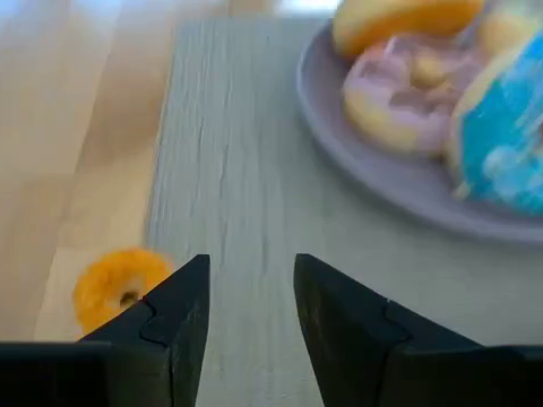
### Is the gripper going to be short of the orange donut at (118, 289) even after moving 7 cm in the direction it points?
no

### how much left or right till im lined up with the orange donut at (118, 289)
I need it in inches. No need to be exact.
It's 2 in to the left.

